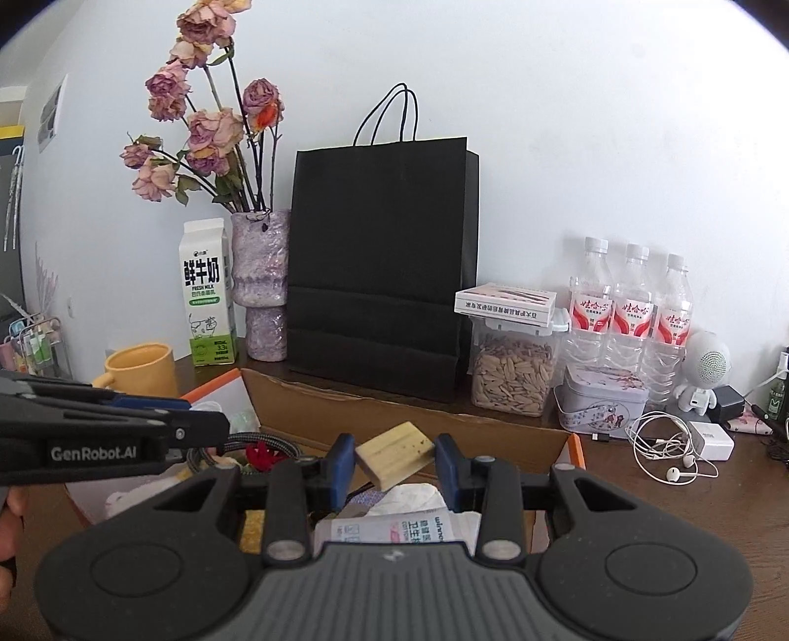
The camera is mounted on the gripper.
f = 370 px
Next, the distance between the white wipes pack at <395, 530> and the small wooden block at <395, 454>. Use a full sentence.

The white wipes pack at <395, 530> and the small wooden block at <395, 454> sit about 4.1 centimeters from each other.

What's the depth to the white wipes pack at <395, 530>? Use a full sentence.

Relative to the camera, the white wipes pack at <395, 530> sits at a depth of 15.3 centimeters.

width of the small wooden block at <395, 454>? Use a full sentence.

To fit around the small wooden block at <395, 454>, the fingers should spread 2.1 centimeters.

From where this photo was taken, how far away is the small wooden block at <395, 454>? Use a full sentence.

From the lens, the small wooden block at <395, 454> is about 14.4 centimeters away.

